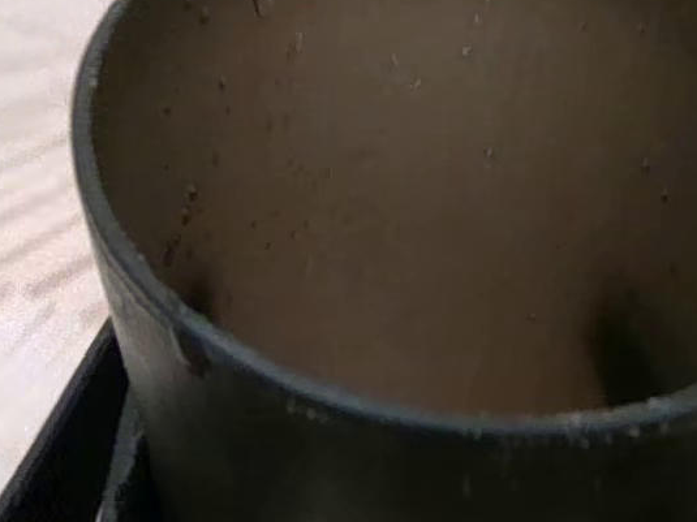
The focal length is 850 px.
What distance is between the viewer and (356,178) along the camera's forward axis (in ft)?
0.453

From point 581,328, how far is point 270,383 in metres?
0.085

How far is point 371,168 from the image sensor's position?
0.138m

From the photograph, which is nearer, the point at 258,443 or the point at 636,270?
the point at 258,443

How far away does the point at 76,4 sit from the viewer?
45.0 cm

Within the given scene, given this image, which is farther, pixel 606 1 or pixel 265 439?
pixel 606 1

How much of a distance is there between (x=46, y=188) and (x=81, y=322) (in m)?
0.087

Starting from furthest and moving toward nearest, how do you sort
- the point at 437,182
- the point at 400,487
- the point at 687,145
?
the point at 437,182
the point at 687,145
the point at 400,487

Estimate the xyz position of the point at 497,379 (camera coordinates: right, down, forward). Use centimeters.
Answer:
(2.7, 2.2, 15.3)

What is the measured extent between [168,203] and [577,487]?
7.0cm

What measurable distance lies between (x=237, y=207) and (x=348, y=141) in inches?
0.81

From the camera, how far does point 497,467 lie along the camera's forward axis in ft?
0.200

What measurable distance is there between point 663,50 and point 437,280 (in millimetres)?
54

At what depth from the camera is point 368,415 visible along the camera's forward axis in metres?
0.059

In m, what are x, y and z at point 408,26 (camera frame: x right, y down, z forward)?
(0.009, -0.034, 0.127)

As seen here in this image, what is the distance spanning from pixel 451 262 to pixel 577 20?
0.045m

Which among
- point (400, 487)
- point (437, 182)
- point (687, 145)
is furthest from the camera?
point (437, 182)

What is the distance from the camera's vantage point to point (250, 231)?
13.3cm

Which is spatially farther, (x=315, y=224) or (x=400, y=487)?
(x=315, y=224)

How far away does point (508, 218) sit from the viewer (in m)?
0.139

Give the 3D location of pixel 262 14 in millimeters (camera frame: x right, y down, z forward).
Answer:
(-12, -33, 117)

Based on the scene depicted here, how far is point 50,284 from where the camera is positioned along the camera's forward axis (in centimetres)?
27.3

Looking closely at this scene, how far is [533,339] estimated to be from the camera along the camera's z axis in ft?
0.475
